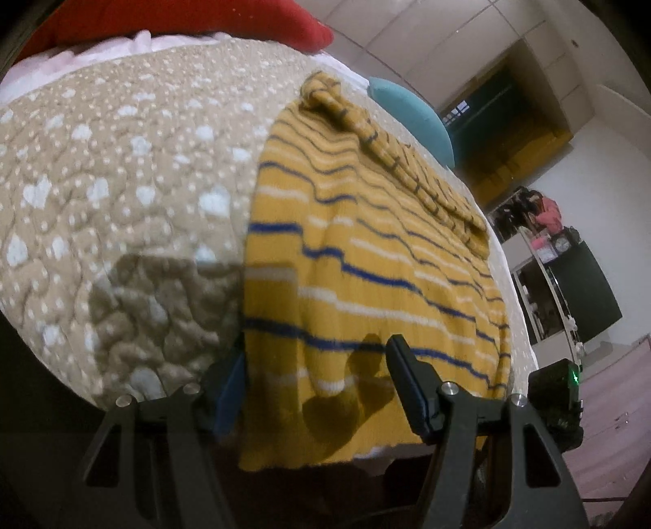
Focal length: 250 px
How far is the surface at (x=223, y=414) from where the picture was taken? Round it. around 7 cm
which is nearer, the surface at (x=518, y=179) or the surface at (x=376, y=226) the surface at (x=376, y=226)
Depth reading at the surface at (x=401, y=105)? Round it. around 70 cm
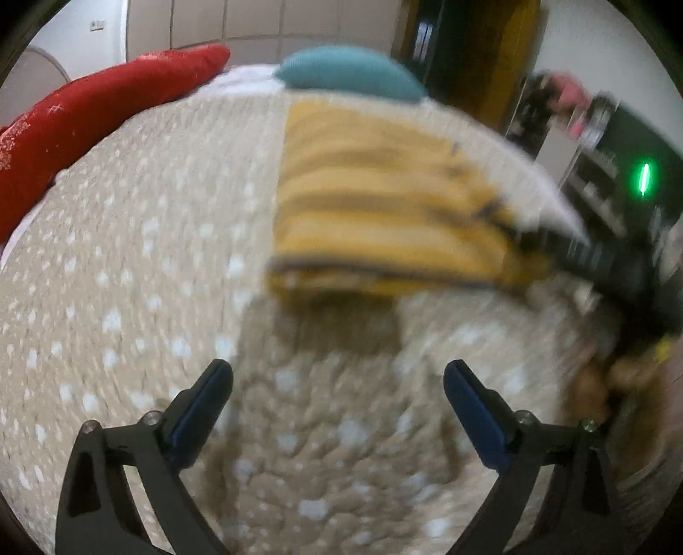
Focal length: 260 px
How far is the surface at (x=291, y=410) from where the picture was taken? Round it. around 11 cm
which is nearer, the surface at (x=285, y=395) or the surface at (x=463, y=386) the surface at (x=463, y=386)
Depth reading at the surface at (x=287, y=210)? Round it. around 14 cm
